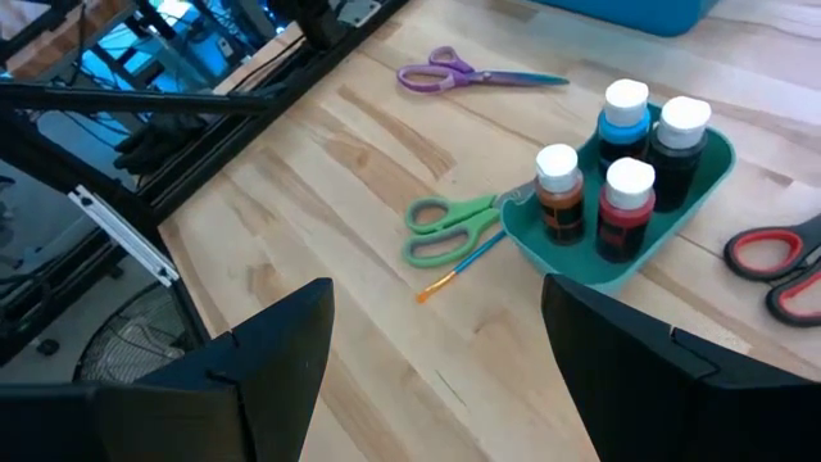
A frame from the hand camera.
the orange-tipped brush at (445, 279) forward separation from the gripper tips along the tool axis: 9.4 inches
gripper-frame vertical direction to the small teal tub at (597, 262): down
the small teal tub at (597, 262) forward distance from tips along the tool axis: 8.2 inches
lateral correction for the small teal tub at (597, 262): right
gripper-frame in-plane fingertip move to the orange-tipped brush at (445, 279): 0.9 inches to the right and 4.7 inches down
